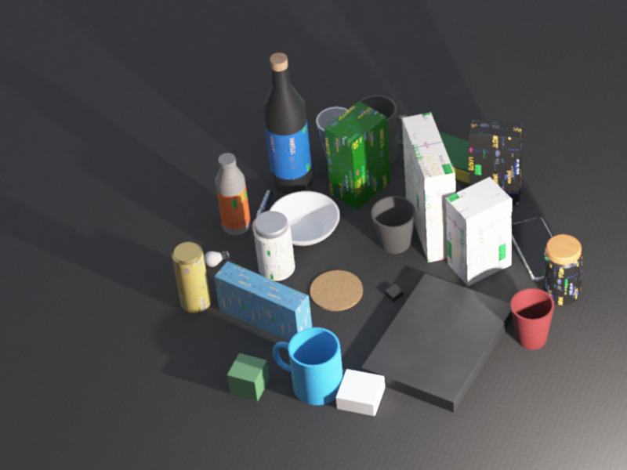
measured depth of the box at (357, 155): 3.34 meters
camera-nearest of the spot at (402, 5) and the spot at (428, 375): the spot at (428, 375)
straight-line distance the spot at (143, 382) to the box at (357, 155): 0.56 meters
measured depth of the cup at (532, 317): 3.19 meters
the bulb at (215, 258) camera distance: 3.34 meters
the spot at (377, 205) distance from lens: 3.33 meters
depth to the spot at (196, 306): 3.26 meters
